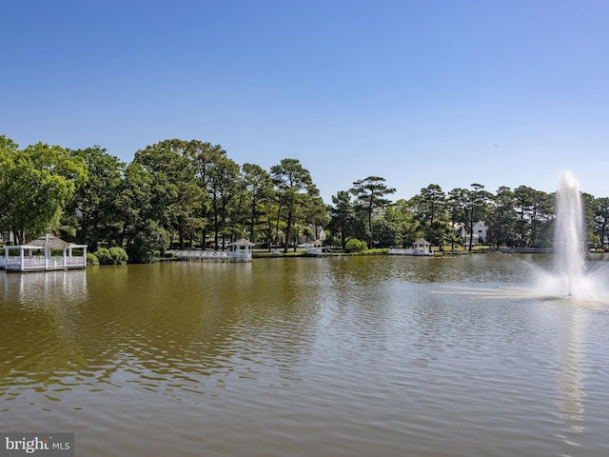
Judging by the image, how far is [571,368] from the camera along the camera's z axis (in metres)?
10.5

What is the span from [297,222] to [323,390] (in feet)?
215

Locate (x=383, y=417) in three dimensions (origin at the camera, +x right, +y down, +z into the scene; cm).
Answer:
(129, 307, 767)

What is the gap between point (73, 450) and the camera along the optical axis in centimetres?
642

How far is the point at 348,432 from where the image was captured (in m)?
7.09

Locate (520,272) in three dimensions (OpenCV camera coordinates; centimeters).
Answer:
(1818, 372, 3966)

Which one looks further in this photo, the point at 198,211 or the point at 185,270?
the point at 198,211

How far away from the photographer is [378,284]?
30.2 metres

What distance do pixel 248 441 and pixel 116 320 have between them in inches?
445

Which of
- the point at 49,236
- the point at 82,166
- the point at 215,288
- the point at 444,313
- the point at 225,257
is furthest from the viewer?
the point at 225,257

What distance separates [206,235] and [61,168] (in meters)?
35.7

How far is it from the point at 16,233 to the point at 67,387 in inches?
1582

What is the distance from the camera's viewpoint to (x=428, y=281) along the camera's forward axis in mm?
32438

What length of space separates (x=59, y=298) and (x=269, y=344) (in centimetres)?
1399

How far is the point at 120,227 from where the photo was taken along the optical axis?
48844mm

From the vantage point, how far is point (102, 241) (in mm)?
49969

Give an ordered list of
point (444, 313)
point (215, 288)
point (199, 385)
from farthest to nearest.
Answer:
point (215, 288), point (444, 313), point (199, 385)

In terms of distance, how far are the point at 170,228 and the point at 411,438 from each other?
53.3 m

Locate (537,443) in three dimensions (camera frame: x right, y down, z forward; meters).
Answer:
(3.31, 3.05, 6.71)

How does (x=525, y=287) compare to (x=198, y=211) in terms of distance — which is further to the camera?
(x=198, y=211)

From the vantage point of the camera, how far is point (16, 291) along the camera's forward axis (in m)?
24.6

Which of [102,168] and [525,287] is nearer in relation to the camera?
[525,287]

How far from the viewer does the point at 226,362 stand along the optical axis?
438 inches
